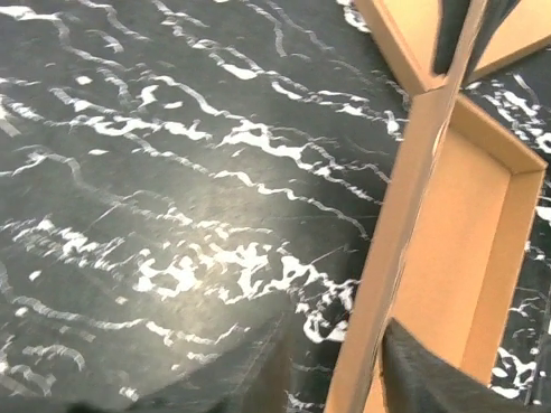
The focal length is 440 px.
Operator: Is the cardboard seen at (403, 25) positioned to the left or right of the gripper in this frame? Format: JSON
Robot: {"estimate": "right"}
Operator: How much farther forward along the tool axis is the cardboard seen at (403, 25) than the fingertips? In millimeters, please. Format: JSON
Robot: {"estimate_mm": 334}
